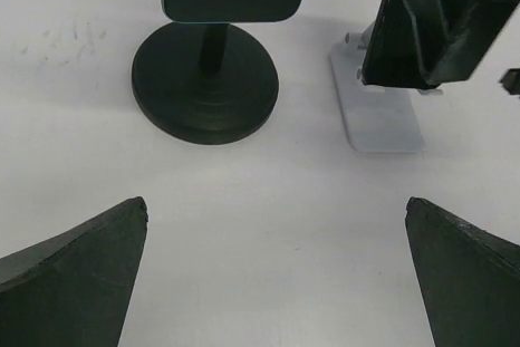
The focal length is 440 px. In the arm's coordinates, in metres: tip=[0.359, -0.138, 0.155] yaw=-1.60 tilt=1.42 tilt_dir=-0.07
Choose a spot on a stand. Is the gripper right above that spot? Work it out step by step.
Stand: pixel (204, 78)
Where the gripper would land: (221, 299)
Error right in the image ~ -0.025 m
Error up in the image ~ 0.151 m
Image right, in the arm's axes = (cos(yaw), sin(yaw)) = (cos(-1.60), sin(-1.60)) = (-0.029, -1.000)
Image up, in the arm's axes = (-sin(yaw), cos(yaw)) = (1.000, -0.029)
Move = error right * image right + error up * image up = -0.025 * (-0.029, -1.000) + 0.151 * (1.000, -0.029) = (0.152, 0.021) m
New position = tip + move = (0.359, -0.138) + (0.152, 0.021) = (0.511, -0.117) m
Length of the move = sqrt(0.152**2 + 0.021**2) = 0.153 m
Lined up (within 0.02 m)? 0.153 >= 0.02, so no
